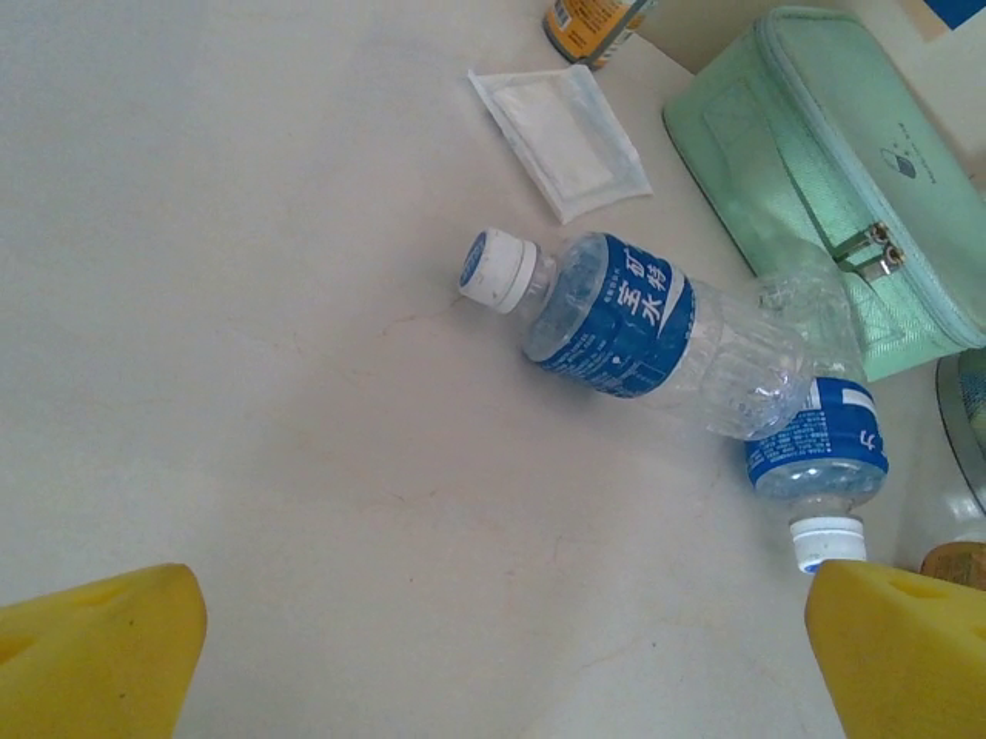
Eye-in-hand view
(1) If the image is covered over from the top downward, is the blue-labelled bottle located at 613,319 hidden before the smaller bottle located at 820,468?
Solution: yes
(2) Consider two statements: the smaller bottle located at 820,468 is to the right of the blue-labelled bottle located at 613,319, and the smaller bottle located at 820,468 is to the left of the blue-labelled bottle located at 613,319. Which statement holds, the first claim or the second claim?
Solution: the first claim
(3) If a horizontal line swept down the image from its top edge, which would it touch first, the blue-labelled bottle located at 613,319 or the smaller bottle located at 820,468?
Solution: the blue-labelled bottle
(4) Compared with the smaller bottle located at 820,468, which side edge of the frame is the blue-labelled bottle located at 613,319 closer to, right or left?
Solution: left
